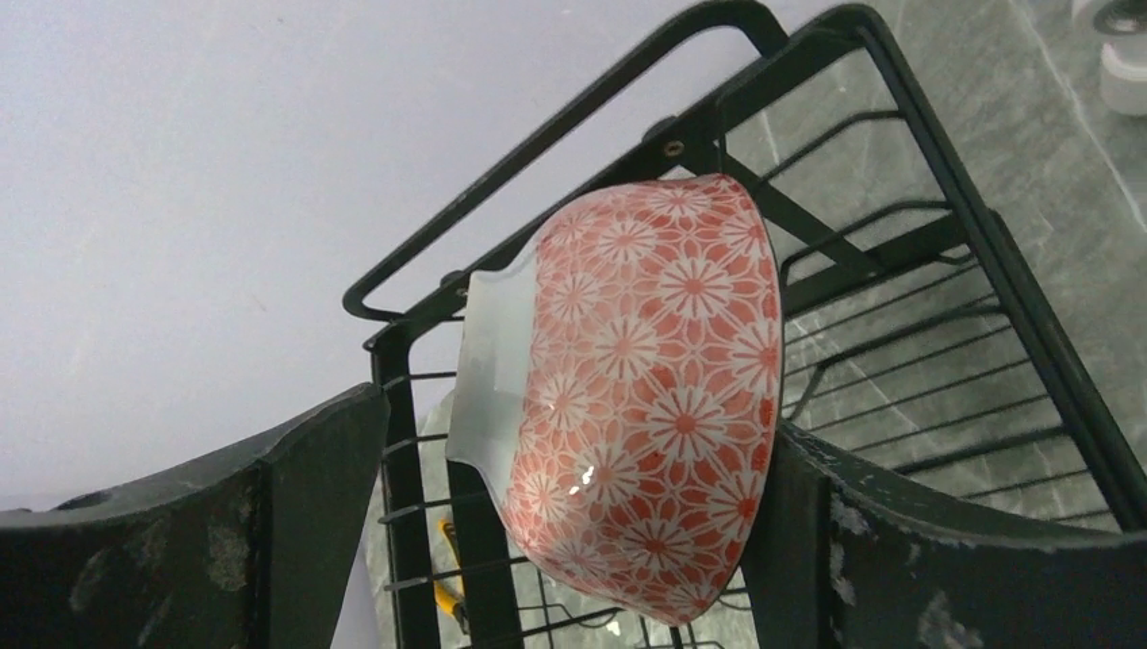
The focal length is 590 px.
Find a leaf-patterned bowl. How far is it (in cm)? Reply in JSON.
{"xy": [618, 388], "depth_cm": 10.7}
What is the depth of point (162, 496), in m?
0.076
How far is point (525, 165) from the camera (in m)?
0.161
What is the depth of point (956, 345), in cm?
31.1
